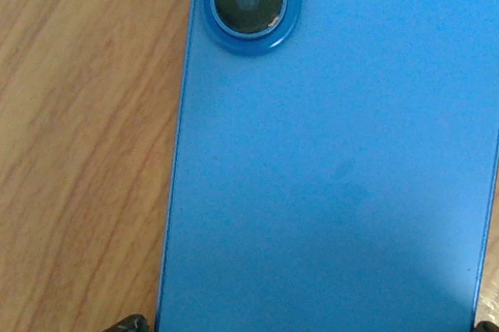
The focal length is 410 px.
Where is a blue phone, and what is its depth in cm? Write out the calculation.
Pixel: (348, 76)
Opposite edges: (172, 183), (488, 216)
Size in the image = sqrt((488 - 172)**2 + (216 - 183)**2) = 318 px
True size ~ 6.8 cm
Distance = focal length * true size / size in the image = 410 * 6.8 / 318 = 8.8 cm
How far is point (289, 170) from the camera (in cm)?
8.5
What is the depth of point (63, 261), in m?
0.098
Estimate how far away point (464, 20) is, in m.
0.083
